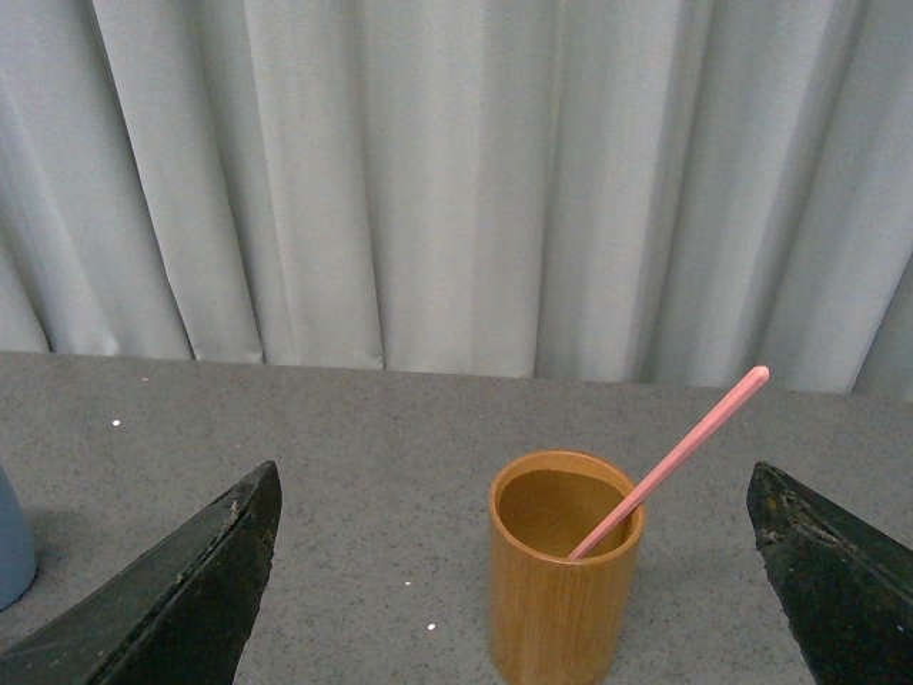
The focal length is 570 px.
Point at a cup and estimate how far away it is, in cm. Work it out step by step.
Location: (557, 610)
Endpoints: (490, 567), (634, 567)
Span in pixels = 634 - 490 = 144 px
True span ~ 7.6 cm
Distance from the camera = focal length * true span / span in pixels = 570 * 7.6 / 144 = 30.1 cm
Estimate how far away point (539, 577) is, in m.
0.28
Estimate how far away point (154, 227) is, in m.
0.57
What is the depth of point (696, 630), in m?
0.38
